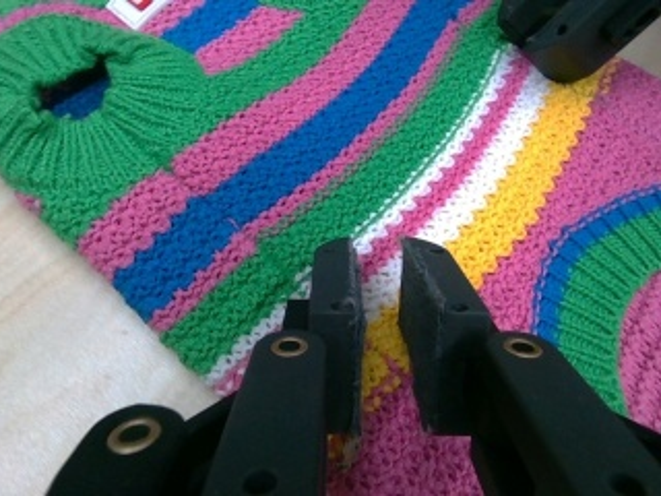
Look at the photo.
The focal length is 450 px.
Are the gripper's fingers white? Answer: No, they're black.
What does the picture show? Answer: A black robot gripper is over a colourful striped knit item lying on a pale, wood-like surface.
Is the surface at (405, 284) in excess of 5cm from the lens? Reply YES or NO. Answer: YES
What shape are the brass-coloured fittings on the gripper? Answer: Round, ring-like.
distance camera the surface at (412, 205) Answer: 11.1cm
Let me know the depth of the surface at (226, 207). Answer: 10.5cm
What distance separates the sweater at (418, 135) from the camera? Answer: 12.3cm
